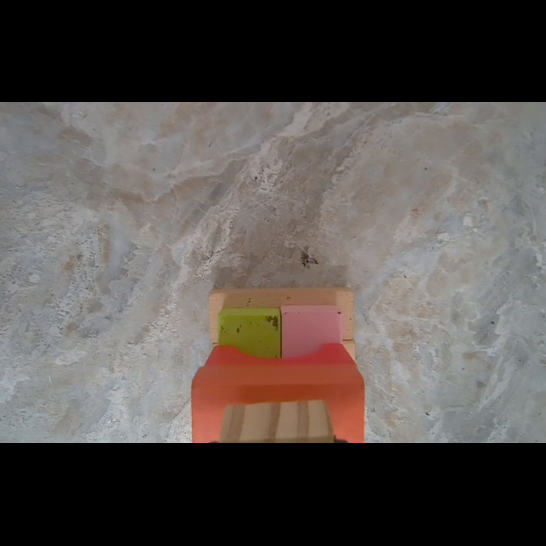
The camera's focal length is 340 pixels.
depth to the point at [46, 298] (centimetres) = 18.7
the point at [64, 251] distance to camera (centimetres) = 18.5
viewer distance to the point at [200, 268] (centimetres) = 18.7
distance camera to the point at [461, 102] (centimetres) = 18.0
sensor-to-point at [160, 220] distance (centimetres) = 18.4
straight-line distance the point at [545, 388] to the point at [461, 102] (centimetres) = 16.3
